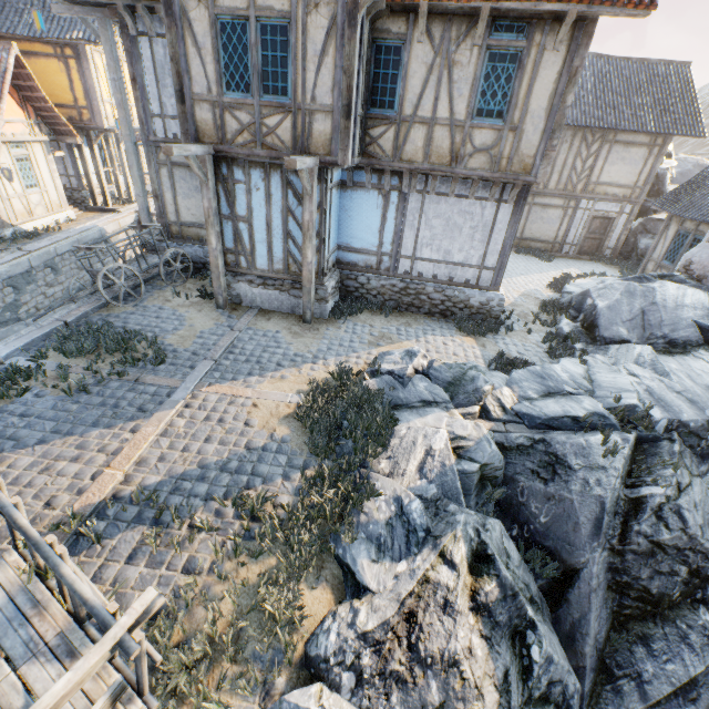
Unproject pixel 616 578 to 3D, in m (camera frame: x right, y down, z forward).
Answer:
(4.80, 4.11, 6.49)

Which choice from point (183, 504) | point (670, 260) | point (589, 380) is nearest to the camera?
point (183, 504)

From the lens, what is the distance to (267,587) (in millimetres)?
4152

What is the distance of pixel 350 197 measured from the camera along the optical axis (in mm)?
10039

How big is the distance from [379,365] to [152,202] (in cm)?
2148

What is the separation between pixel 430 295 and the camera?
10.8 metres

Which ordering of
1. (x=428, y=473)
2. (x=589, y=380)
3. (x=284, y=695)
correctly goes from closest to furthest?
1. (x=284, y=695)
2. (x=428, y=473)
3. (x=589, y=380)

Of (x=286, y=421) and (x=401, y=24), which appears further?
(x=401, y=24)

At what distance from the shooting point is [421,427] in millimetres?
6105

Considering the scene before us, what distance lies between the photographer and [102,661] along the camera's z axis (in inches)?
89.0

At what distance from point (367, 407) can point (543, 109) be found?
7585 millimetres

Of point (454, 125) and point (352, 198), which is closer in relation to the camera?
point (454, 125)

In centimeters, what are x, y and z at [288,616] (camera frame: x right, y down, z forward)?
(-72, 288, 389)

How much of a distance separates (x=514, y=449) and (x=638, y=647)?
14.6ft

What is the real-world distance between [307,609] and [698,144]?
11962 cm

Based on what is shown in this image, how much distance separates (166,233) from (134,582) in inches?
448

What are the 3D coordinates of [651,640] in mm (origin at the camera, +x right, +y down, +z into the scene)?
(5703, 5491, 6797)

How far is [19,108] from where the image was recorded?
14031 mm

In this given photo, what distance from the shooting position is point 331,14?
6809mm

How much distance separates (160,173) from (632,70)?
21.6 metres

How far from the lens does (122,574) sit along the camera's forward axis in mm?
4145

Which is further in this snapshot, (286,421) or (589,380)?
(589,380)

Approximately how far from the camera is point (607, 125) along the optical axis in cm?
1571
